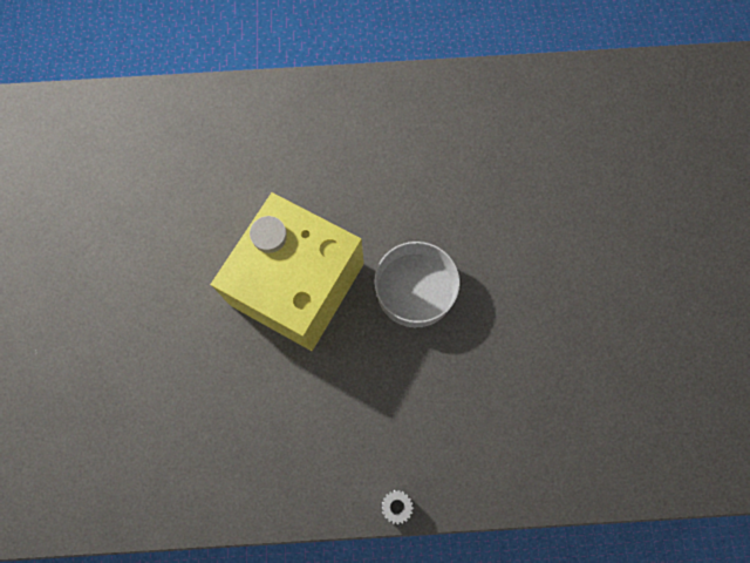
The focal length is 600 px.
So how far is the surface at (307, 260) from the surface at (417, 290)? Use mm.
129
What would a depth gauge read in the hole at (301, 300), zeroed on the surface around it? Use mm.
9
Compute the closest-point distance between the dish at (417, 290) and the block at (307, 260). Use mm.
19
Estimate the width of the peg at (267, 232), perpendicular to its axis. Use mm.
34
